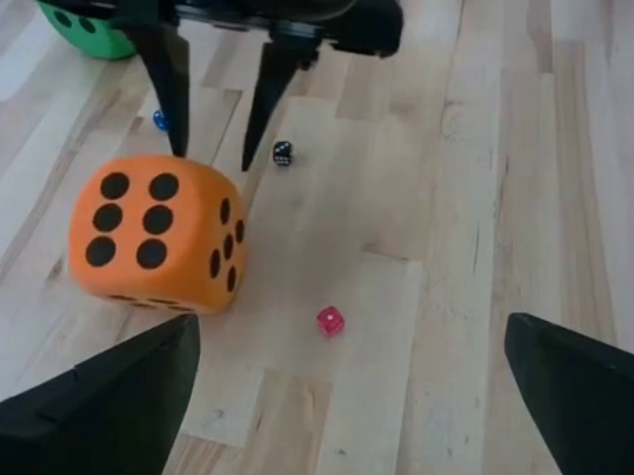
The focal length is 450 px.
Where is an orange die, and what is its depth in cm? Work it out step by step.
Pixel: (156, 227)
Endpoints: (71, 222), (243, 240)
Size in the image = √((243 − 71)² + (240 − 222)²) = 173 px
Real size ≈ 9.8 cm
Distance = focal length × real size ÷ size in the image = 450 × 9.8 ÷ 173 = 25.5 cm
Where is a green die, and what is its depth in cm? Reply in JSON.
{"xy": [101, 41], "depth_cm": 41.0}
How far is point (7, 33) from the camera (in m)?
0.47
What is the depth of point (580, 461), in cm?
8.2
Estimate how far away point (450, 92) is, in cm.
38.1
